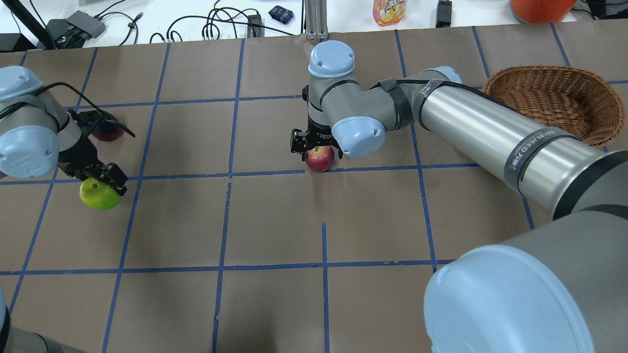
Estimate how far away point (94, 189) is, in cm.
76.0
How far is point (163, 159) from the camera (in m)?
0.93
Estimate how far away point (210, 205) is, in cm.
86.5
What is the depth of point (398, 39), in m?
1.05
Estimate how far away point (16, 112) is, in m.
0.52
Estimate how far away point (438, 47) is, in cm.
103.5
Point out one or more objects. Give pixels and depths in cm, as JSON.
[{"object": "dark checkered pouch", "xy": [283, 15], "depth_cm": 120.9}, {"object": "orange bucket with lid", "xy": [530, 12], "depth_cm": 110.9}, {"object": "grey box device", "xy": [83, 21], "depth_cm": 124.1}, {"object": "aluminium frame post", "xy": [316, 28], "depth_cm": 102.8}, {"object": "black cable bundle", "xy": [253, 21], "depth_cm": 118.6}, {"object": "black power adapter", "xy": [443, 19], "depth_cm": 115.5}]
